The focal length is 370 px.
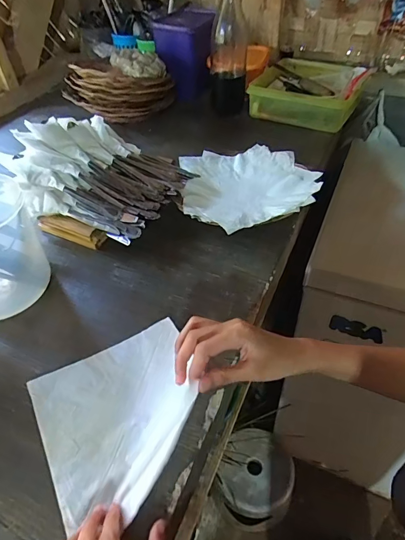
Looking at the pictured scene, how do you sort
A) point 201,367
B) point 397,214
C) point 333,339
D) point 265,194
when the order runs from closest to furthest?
point 201,367 → point 265,194 → point 333,339 → point 397,214

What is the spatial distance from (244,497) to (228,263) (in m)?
0.801

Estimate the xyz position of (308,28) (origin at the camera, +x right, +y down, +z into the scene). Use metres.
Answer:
(0.282, -0.640, 0.988)

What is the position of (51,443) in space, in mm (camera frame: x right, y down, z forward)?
(-150, 172, 368)

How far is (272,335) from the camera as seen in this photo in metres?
0.375

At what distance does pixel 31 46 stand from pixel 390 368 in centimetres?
121.6

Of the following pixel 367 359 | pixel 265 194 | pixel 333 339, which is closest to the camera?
pixel 367 359

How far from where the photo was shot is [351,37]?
97.9cm

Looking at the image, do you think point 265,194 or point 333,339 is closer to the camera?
point 265,194

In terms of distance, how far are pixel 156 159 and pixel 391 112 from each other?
0.666 meters

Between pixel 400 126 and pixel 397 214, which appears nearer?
pixel 397 214

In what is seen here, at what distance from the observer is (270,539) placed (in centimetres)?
108.3

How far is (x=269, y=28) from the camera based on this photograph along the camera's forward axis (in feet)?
3.331

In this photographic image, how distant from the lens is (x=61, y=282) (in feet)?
1.757

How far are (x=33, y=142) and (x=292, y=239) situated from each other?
43.2 centimetres

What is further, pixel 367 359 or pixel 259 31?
pixel 259 31

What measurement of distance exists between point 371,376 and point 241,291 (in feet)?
0.636

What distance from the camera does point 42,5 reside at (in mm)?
1067

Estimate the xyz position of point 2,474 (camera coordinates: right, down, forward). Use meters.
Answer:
(-0.188, 0.192, 0.349)

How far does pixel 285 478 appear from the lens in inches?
42.32

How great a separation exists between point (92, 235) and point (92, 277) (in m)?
0.066

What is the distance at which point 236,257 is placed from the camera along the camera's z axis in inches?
21.82

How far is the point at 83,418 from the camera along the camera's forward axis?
38.4 cm
